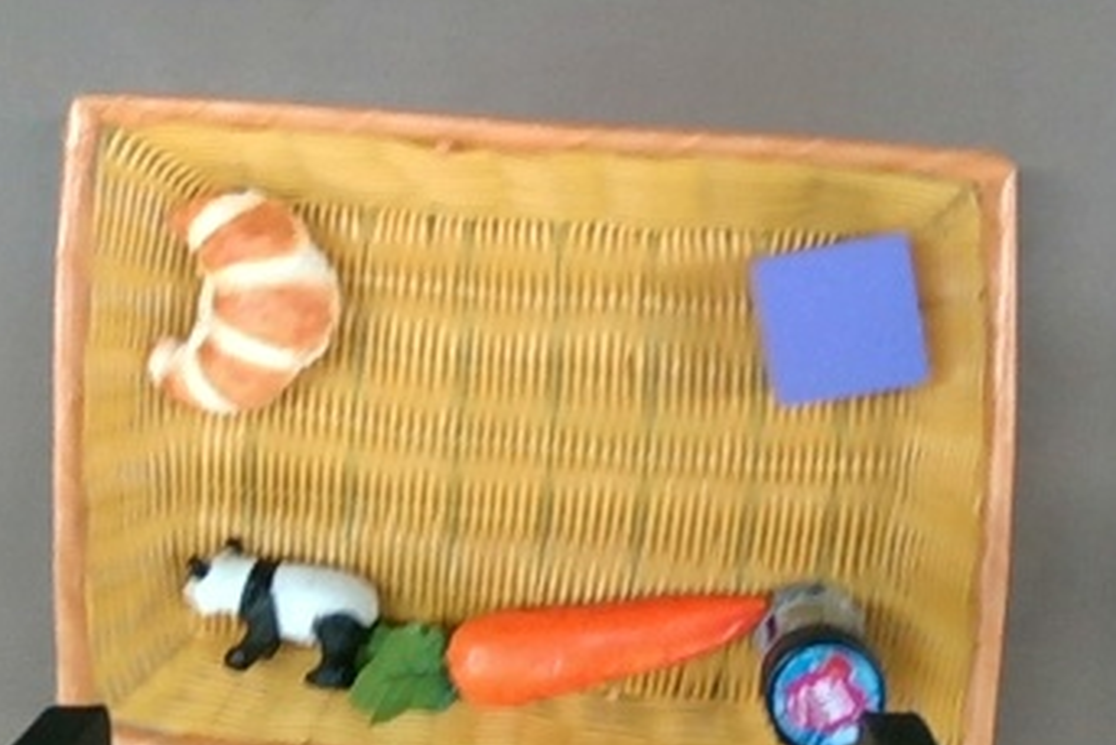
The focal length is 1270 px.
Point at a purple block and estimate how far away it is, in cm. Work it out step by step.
Pixel: (837, 310)
Edge pixels: (763, 334), (920, 306)
Apparent size = sqrt((920 - 763)^2 + (334 - 306)^2) = 159 px
Physical size ≈ 6.3 cm
Distance from the camera = focal length * physical size / apparent size = 1270 * 6.3 / 159 = 50.3 cm
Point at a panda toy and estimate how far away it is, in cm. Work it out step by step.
Pixel: (287, 603)
Edge pixels: (182, 591), (364, 640)
Apparent size = sqrt((364 - 182)^2 + (640 - 591)^2) = 188 px
Physical size ≈ 8.7 cm
Distance from the camera = focal length * physical size / apparent size = 1270 * 8.7 / 188 = 58.8 cm
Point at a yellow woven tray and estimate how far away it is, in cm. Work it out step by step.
Pixel: (535, 424)
Edge pixels: (56, 438), (1007, 500)
Apparent size = sqrt((1007 - 56)^2 + (500 - 438)^2) = 953 px
Physical size ≈ 39.5 cm
Distance from the camera = focal length * physical size / apparent size = 1270 * 39.5 / 953 = 52.6 cm
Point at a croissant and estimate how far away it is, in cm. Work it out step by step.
Pixel: (268, 281)
Edge pixels: (232, 411), (266, 196)
Apparent size = sqrt((266 - 232)^2 + (411 - 196)^2) = 218 px
Physical size ≈ 9.5 cm
Distance from the camera = focal length * physical size / apparent size = 1270 * 9.5 / 218 = 55.3 cm
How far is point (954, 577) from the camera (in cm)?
52.3
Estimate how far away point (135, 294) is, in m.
0.567
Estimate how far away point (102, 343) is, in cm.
55.2
